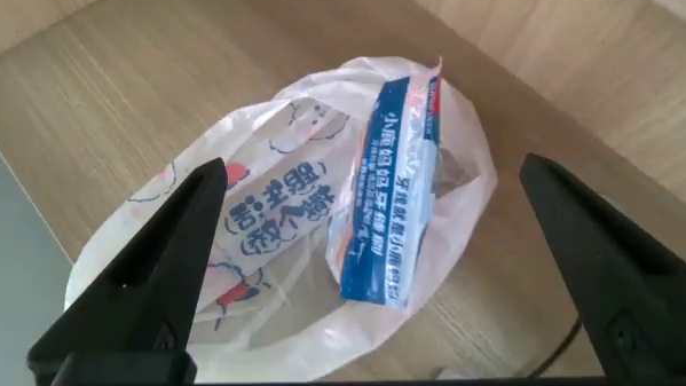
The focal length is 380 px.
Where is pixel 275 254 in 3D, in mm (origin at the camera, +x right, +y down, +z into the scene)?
(-61, 56, 338)

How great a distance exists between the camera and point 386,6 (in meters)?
0.437

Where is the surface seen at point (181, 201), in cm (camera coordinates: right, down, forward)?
(-4.1, 0.2, 9.5)

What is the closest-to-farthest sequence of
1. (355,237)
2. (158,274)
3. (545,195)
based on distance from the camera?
(158,274) < (545,195) < (355,237)

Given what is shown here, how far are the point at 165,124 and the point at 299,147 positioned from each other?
15.5 centimetres

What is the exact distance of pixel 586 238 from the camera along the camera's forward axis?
8.8 cm

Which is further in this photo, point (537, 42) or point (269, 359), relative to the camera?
point (537, 42)

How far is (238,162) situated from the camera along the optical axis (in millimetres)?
345

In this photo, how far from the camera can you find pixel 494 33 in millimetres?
380

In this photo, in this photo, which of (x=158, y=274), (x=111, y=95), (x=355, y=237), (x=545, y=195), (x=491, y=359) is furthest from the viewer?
(x=111, y=95)

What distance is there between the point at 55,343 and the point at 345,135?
297 mm

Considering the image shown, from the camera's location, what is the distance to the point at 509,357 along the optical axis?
1.023ft

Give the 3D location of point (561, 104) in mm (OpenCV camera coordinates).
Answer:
(224, -91, 381)

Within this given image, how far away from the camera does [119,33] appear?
43.5 centimetres

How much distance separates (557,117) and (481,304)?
0.693 feet

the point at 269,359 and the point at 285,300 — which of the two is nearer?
the point at 269,359

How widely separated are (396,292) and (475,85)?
0.972ft

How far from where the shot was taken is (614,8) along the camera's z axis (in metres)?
0.287

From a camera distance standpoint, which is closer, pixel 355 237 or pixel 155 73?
pixel 355 237

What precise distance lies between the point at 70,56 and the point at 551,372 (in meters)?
0.586

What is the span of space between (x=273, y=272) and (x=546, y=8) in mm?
335

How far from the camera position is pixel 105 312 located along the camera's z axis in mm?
68

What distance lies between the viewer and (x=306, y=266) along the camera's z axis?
33.6 centimetres
